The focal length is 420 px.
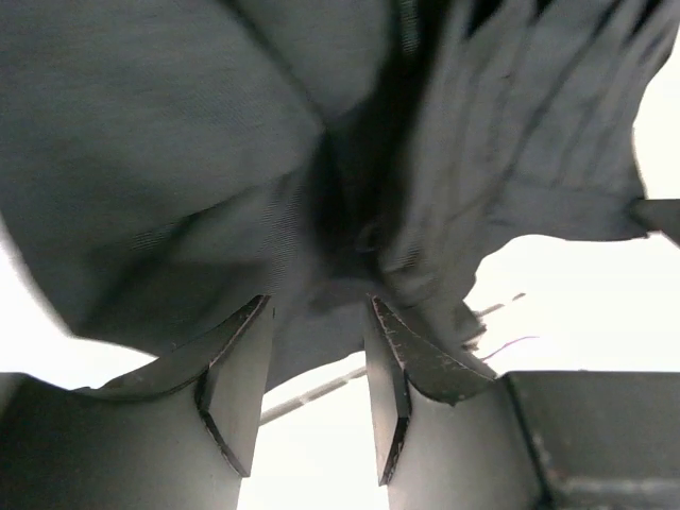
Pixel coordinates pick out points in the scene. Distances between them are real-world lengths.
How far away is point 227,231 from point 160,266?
0.085ft

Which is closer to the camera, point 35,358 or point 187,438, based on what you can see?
point 187,438

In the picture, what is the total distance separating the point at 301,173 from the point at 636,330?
77.6 centimetres

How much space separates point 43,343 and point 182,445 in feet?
0.354

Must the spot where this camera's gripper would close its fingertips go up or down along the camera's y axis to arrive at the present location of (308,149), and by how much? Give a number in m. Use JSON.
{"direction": "up", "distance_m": 0.057}

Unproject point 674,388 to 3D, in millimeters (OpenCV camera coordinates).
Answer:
(28, 11, 34)

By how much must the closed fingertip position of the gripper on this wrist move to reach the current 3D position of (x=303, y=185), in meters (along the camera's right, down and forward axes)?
(-0.006, -0.045, 0.014)

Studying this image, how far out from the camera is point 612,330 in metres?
0.727

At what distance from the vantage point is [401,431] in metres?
0.064

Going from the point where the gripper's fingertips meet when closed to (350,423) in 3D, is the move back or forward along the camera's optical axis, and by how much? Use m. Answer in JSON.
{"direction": "forward", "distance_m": 0.288}

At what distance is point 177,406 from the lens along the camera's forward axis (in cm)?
6.2

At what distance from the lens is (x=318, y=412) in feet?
1.182

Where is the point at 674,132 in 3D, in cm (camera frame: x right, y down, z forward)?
(52.5, -19.5, 63.3)

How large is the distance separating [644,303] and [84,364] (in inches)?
32.22

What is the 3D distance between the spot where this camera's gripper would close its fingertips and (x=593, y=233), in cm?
32.4

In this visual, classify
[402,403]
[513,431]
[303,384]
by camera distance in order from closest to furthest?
[513,431]
[402,403]
[303,384]

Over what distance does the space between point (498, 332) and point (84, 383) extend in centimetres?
69.0

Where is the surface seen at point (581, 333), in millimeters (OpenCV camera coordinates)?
(459, 136, 760)

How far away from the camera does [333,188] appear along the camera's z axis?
17.8 centimetres

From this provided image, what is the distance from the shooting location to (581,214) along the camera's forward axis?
34.6 cm

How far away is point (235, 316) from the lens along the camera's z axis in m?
0.120

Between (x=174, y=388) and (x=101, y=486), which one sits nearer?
(x=101, y=486)

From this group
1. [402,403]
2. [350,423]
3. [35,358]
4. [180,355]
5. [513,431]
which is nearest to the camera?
[513,431]

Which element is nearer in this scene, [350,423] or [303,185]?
[303,185]

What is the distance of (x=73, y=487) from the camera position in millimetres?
43

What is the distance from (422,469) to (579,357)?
0.846 meters

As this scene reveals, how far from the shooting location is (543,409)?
3.2 cm
